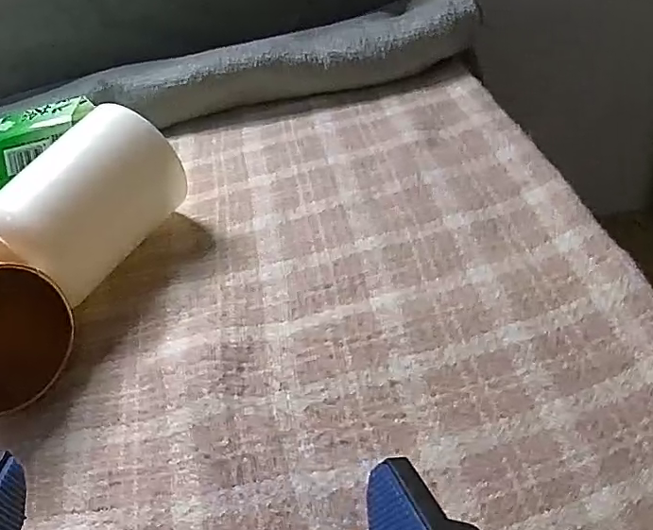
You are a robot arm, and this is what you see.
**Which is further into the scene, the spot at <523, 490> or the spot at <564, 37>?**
the spot at <564, 37>

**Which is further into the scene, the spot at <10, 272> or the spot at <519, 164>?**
the spot at <519, 164>

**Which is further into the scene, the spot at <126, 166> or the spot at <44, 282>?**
the spot at <126, 166>

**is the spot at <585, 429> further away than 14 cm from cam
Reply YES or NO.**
YES

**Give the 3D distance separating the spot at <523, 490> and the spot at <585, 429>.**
4 cm

